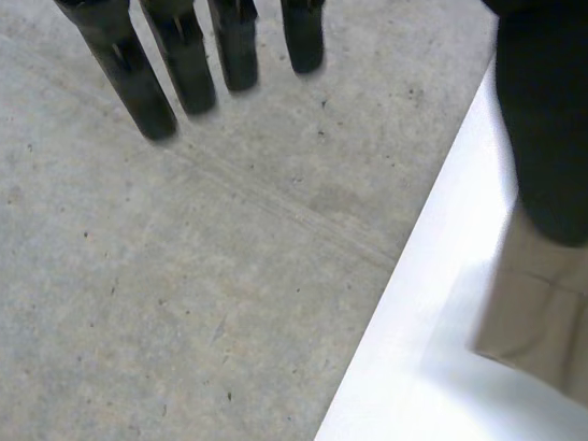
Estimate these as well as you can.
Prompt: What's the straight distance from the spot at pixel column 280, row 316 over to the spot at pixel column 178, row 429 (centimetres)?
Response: Around 15.0 cm.

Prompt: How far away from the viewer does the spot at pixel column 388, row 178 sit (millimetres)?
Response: Looks like 510 mm.

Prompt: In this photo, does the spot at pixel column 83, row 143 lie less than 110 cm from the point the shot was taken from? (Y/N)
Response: Y

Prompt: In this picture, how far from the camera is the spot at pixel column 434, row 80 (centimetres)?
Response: About 54.3 cm.

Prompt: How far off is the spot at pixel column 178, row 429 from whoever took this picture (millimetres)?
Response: 435 mm, roughly.

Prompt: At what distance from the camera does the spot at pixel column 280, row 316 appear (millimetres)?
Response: It's 466 mm away.

